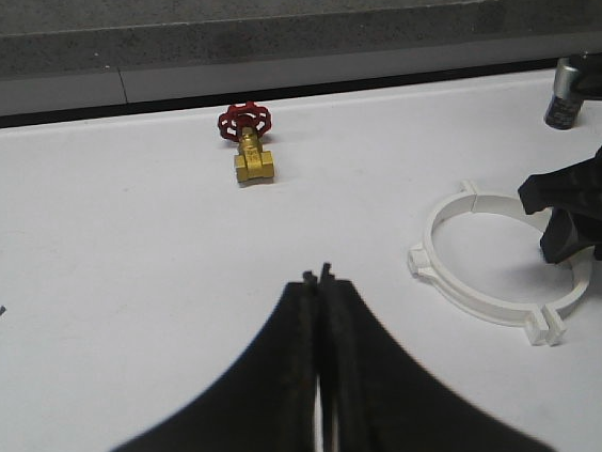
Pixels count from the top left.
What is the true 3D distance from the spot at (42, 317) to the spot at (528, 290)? 14.0 in
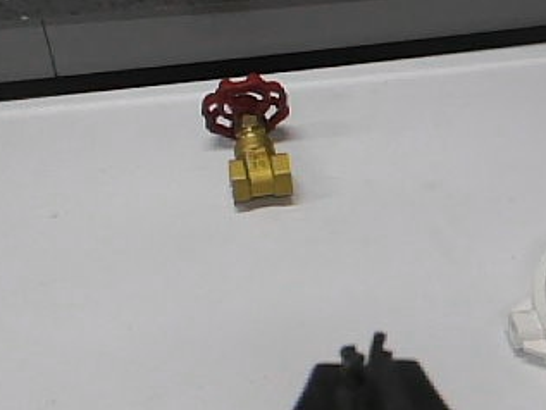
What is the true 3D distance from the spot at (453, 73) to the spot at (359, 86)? 2.7 in
